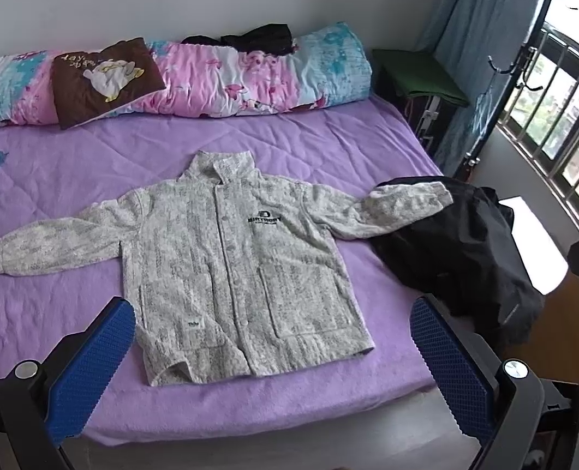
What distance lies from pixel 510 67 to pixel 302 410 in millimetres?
1275

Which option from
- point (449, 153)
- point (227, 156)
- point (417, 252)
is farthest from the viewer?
point (449, 153)

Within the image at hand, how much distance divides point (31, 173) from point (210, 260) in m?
0.762

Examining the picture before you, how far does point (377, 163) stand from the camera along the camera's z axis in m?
1.194

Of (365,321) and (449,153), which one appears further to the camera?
(449,153)

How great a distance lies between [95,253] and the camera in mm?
790

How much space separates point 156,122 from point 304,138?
58.5 centimetres

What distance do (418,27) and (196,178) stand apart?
148.8 cm

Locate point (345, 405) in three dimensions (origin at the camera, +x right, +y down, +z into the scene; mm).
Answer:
(139, 413, 738)

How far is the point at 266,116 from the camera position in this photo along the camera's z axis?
51.79 inches

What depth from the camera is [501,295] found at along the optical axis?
716mm

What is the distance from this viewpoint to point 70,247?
78.0cm

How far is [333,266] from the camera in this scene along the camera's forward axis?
889 millimetres

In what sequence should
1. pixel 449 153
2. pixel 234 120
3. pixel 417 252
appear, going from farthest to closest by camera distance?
1. pixel 449 153
2. pixel 234 120
3. pixel 417 252

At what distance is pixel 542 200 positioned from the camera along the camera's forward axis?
1185 millimetres

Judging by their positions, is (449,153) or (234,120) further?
(449,153)

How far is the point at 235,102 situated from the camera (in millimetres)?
1214

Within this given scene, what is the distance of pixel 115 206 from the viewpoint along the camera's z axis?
90.6 cm

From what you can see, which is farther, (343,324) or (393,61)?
(393,61)

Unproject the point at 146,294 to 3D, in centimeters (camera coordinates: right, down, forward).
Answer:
(-34.3, 14.8, 76.1)

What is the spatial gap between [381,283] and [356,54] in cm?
96.8

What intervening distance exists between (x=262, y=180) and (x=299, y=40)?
0.787 m

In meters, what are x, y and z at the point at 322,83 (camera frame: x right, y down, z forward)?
(0.140, -0.617, 1.289)
